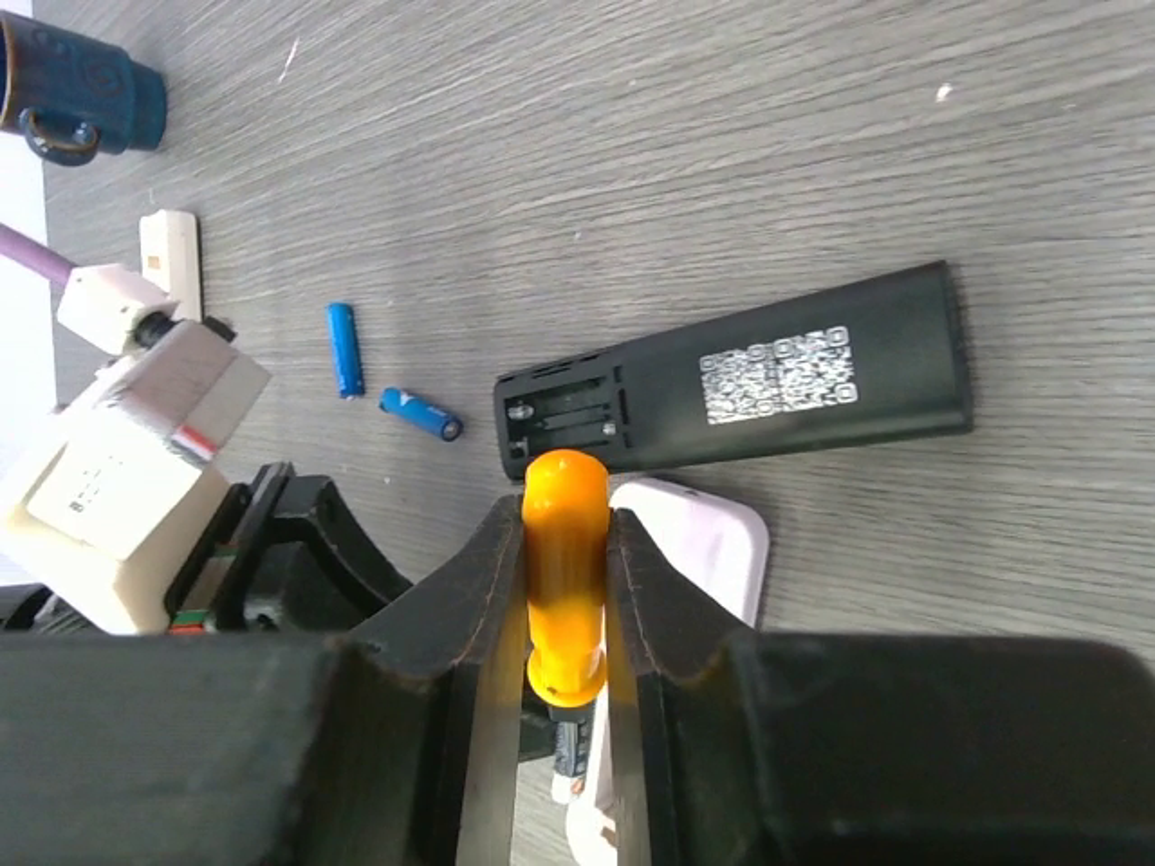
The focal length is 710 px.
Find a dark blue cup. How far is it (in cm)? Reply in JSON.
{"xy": [78, 98], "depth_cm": 39.8}
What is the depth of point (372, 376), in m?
0.316
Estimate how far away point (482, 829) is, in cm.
7.3
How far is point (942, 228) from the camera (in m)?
0.166
